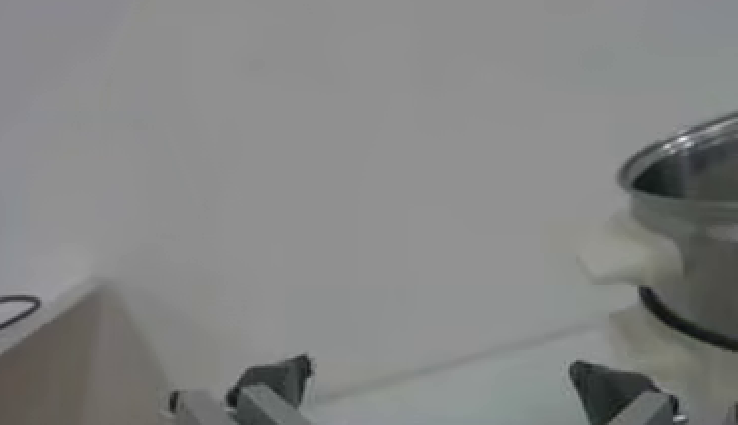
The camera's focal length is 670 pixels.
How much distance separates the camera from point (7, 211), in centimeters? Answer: 74.7
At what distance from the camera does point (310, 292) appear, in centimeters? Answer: 72.3
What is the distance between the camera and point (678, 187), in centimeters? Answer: 43.7
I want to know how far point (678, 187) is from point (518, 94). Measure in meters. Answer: 0.250
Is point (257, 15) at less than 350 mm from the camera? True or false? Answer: False.
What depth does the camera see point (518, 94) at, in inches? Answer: 25.9
